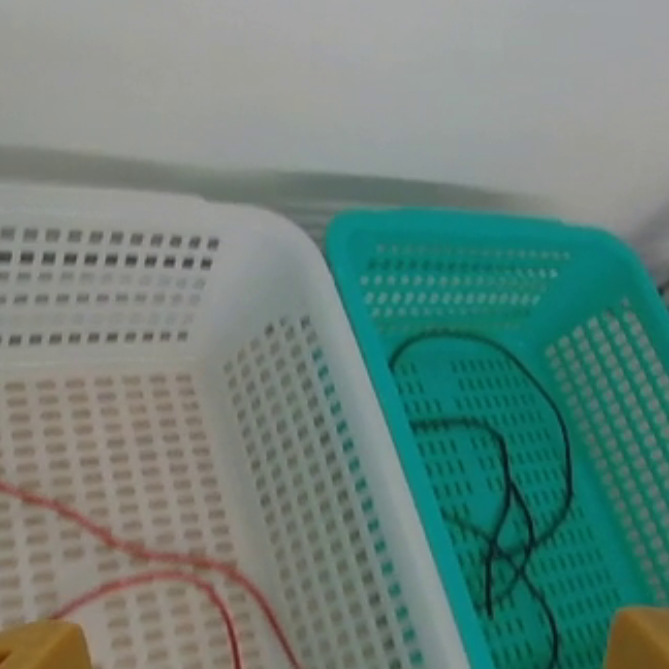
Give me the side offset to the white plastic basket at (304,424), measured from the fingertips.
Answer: left by 1.9 centimetres
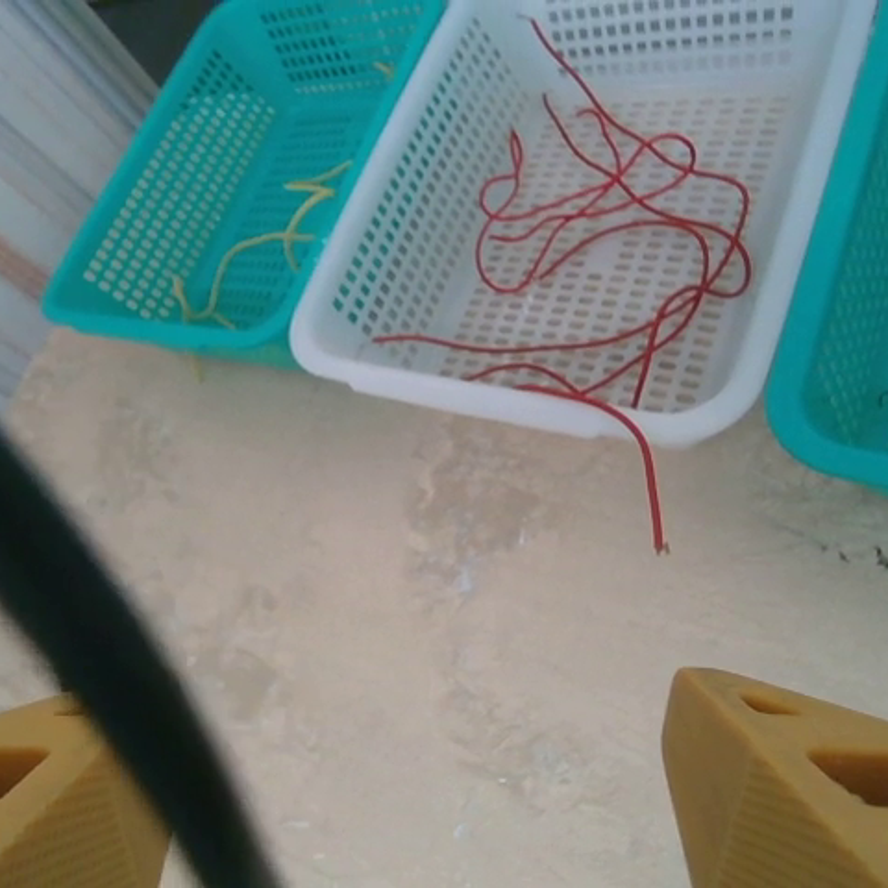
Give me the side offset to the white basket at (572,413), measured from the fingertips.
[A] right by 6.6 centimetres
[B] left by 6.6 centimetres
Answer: A
